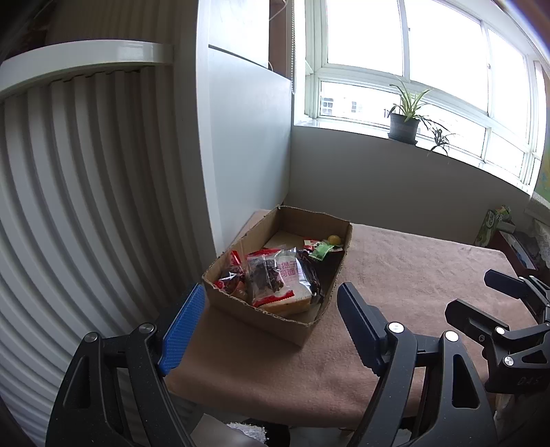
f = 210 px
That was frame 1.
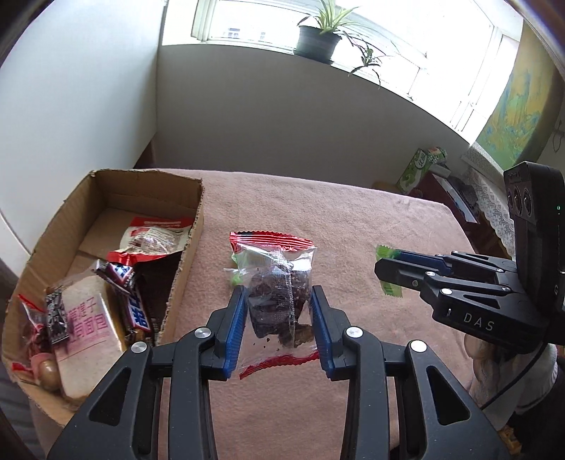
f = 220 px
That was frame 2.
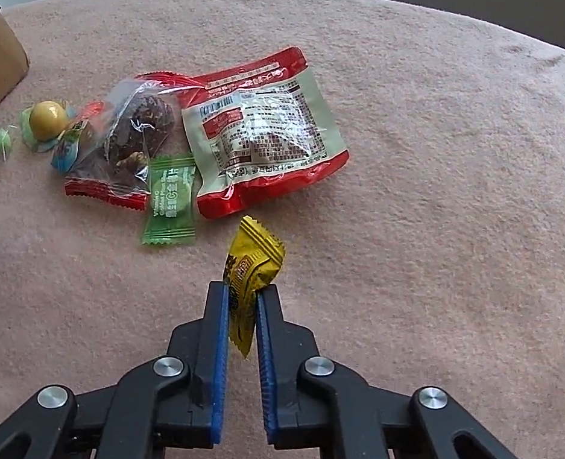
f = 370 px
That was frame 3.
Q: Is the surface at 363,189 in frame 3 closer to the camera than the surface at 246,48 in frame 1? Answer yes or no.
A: yes
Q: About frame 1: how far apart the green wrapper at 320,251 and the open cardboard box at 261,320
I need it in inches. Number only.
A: 6
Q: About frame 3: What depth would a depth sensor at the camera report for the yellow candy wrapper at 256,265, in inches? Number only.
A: 5
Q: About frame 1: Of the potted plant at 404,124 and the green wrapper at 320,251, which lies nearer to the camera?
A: green wrapper
